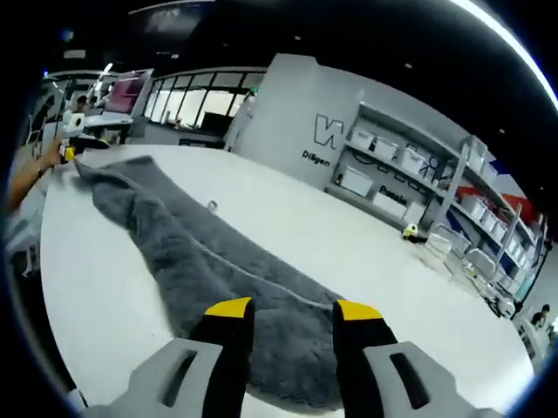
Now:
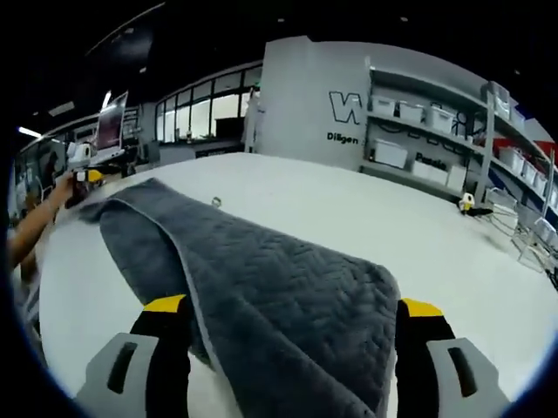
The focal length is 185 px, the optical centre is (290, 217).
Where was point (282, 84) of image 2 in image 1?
[276, 95]
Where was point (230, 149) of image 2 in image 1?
[211, 144]
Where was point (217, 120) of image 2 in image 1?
[206, 113]
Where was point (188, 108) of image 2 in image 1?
[183, 93]
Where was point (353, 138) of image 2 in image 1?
[326, 160]
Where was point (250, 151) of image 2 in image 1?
[229, 150]
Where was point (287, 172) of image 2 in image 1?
[261, 177]
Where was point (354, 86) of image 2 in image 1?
[341, 115]
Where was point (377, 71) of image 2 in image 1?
[365, 107]
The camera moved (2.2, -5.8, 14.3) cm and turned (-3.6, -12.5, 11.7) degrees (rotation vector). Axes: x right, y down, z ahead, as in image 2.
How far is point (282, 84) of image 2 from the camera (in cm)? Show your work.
Same point in image 1: (276, 95)
Lens distortion: too large to triangulate
Estimated depth ≈ 232.3 cm
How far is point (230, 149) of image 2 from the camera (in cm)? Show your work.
Same point in image 1: (211, 144)
Lens distortion: too large to triangulate
Estimated depth ≈ 267.6 cm
